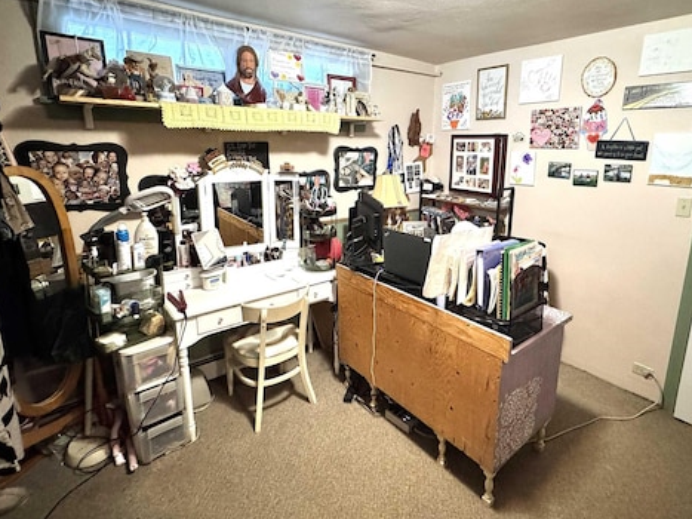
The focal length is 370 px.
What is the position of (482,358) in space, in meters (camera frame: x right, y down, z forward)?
(0.57, 0.40, 1.51)

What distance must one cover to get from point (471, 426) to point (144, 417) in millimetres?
1492

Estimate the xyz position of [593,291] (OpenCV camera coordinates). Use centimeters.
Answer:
(165, 20, 231)

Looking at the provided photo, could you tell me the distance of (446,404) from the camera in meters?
1.73

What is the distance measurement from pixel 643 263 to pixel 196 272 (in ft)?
8.68

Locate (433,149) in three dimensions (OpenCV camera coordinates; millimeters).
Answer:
(804, -1010, 3174)

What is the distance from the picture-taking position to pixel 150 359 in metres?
1.87

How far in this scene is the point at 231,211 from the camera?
7.80 feet

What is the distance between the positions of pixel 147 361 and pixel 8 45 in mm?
1526

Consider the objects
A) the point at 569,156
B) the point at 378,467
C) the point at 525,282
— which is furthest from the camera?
the point at 569,156

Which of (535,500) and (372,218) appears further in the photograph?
(372,218)

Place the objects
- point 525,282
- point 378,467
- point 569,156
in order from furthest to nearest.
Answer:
point 569,156 → point 378,467 → point 525,282

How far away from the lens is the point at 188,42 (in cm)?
203

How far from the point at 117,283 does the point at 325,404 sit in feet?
4.21

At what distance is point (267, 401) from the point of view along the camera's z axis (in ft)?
7.77

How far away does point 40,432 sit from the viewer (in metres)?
2.04

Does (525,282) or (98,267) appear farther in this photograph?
(98,267)

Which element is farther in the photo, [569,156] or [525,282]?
[569,156]

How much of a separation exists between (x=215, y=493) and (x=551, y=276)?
2340mm

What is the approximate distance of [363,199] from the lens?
244 cm

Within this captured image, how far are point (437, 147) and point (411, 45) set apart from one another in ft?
3.10

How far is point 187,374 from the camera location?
197cm

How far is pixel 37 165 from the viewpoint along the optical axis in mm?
1888
